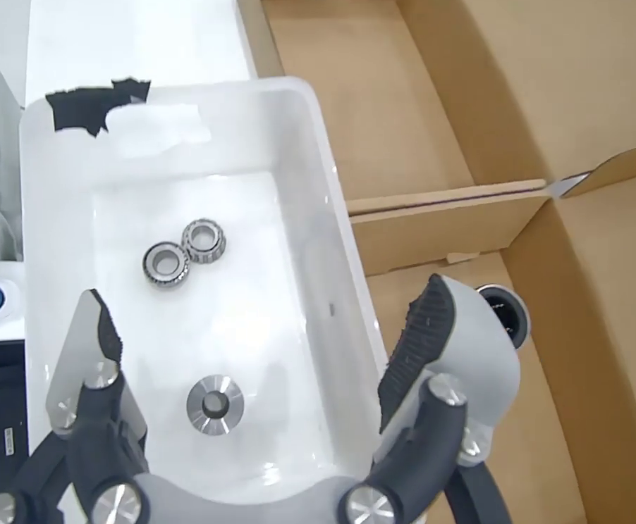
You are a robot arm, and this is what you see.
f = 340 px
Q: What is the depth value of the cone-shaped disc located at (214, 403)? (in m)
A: 0.207
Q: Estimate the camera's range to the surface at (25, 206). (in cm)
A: 16.7
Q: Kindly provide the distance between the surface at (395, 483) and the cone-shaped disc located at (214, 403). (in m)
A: 0.171
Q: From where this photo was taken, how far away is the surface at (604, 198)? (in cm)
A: 29.6
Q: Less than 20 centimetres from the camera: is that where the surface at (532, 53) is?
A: no
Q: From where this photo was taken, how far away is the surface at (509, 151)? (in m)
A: 0.344
